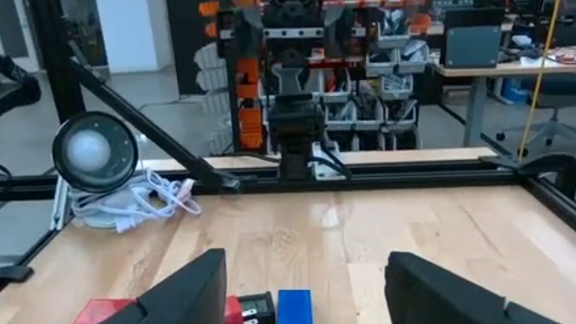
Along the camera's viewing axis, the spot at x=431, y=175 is 72 centimeters out.
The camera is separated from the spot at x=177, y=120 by 386 centimeters.
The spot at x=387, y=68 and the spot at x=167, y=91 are 306 centimeters apart.
